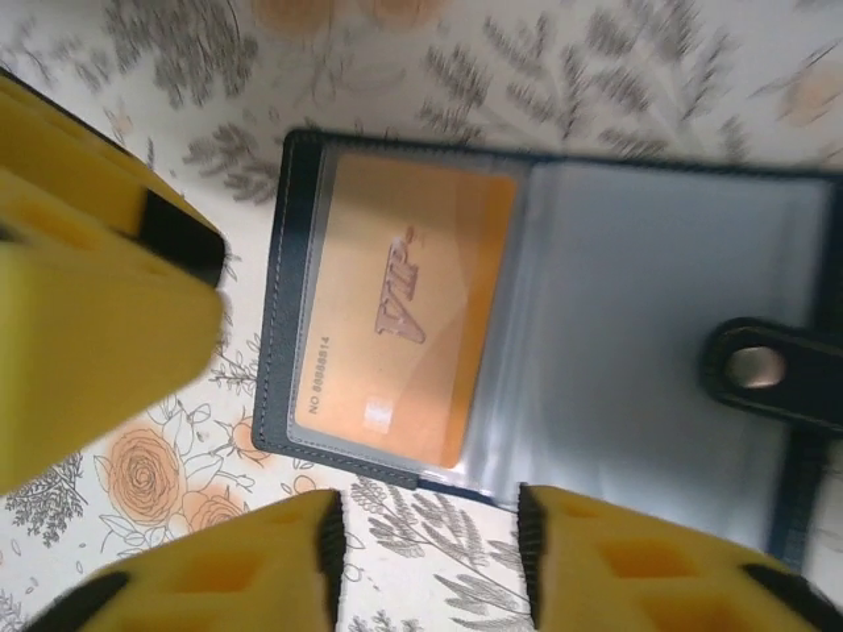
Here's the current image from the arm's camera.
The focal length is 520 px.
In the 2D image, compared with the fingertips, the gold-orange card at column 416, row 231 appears higher.
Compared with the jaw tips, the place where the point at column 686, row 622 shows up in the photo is lower.
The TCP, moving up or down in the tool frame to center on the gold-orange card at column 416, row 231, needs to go 3.1 centimeters up.
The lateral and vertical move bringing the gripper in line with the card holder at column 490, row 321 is 1.8 centimeters to the right and 0.8 centimeters up.
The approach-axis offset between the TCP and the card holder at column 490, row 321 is 6.2 centimeters.
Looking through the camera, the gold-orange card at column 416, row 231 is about 15.0 centimeters away.
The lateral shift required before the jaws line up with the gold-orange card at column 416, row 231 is 0.3 centimeters to the left.
